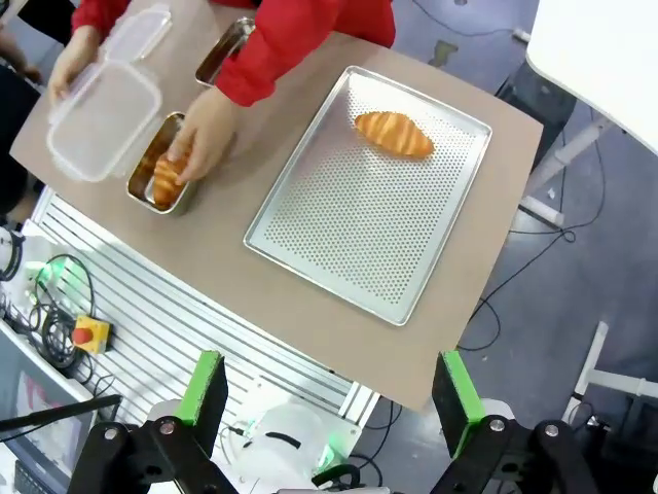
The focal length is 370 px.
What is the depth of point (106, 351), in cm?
76.3
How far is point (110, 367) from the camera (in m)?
0.756
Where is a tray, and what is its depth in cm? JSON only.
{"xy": [360, 226], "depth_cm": 62.8}
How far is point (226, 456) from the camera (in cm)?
68.0
